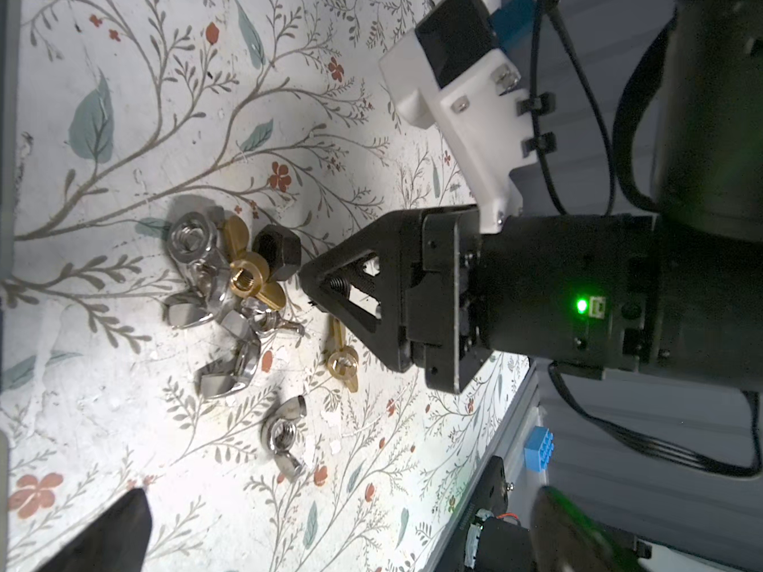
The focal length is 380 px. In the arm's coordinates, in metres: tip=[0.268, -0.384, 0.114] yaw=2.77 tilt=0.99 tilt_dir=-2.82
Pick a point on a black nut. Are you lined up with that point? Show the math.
Black nut: at (277, 243)
Going straight down, the gripper lands at: (150, 441)
Gap right in the picture ≈ 0.047 m
Gap up in the picture ≈ 0.081 m
Picture right, in the arm's axes = (cos(yaw), sin(yaw)) = (cos(2.77), sin(2.77)) = (-0.932, 0.363)
Picture up, in the arm's axes = (-sin(yaw), cos(yaw)) = (-0.363, -0.932)
Move = gap right × picture right + gap up × picture up = 0.047 × (-0.932, 0.363) + 0.081 × (-0.363, -0.932) = (-0.073, -0.058) m
New position = tip + move = (0.268, -0.384) + (-0.073, -0.058) = (0.195, -0.442) m
Distance to move = √((-0.073)² + (-0.058)²) = 0.093 m
Lined up (within 0.02 m)? 0.093 ≥ 0.02, so no
